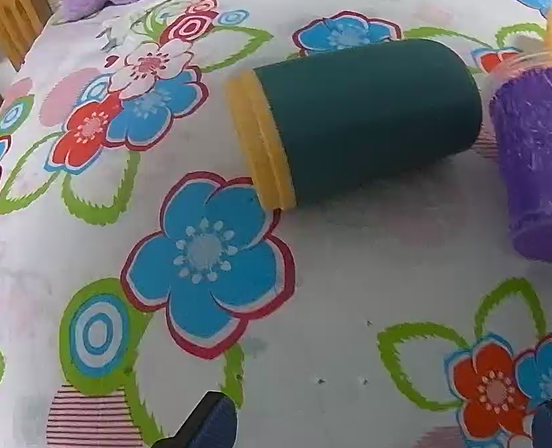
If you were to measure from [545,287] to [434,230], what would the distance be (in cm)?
5.9

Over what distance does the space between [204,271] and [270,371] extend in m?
0.057

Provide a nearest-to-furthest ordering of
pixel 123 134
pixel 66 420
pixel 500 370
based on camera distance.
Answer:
pixel 500 370, pixel 66 420, pixel 123 134

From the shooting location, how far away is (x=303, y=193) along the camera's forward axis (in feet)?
0.553

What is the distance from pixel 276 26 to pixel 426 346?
0.256 metres

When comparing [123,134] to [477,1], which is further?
[477,1]

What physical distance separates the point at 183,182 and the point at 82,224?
66mm

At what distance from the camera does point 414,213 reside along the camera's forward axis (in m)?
0.185

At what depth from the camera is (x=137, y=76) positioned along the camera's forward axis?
0.287 meters

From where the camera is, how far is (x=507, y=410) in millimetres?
130

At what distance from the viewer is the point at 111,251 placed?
20.5 cm

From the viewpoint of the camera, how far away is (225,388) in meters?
0.158

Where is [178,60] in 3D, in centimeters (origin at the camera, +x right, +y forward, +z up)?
(-7.9, 28.8, 12.3)

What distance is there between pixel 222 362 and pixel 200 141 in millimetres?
127

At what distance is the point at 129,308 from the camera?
0.608ft

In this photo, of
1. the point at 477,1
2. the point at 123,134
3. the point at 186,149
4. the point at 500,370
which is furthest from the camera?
the point at 477,1

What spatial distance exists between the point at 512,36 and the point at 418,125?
187 millimetres

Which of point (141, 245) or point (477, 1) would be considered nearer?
point (141, 245)

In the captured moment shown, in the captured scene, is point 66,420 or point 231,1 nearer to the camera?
point 66,420

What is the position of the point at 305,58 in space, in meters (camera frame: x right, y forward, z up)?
(0.010, 0.174, 0.075)

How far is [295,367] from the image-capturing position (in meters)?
0.157

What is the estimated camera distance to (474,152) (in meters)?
0.200

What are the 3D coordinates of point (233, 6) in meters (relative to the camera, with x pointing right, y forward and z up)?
(-0.048, 0.324, 0.190)
